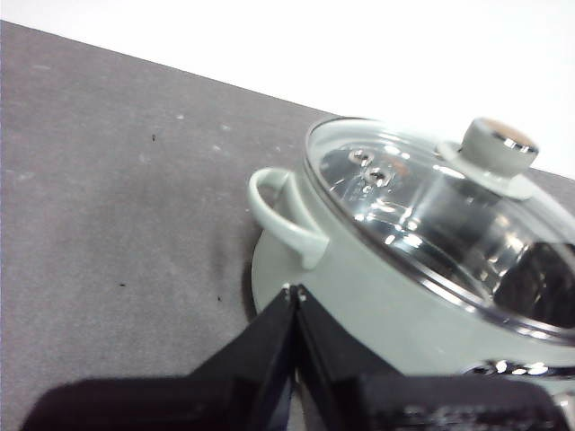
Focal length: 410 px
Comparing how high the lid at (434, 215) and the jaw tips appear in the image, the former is higher.
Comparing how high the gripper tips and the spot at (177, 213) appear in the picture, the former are lower.
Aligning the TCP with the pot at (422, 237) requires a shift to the right.
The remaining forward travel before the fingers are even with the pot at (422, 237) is 0.234 m.
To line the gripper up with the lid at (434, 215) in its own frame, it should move 0.129 m to the right and 0.060 m down.
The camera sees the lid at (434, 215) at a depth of 0.376 m.
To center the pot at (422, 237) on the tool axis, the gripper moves 0.120 m to the right and 0.080 m down.
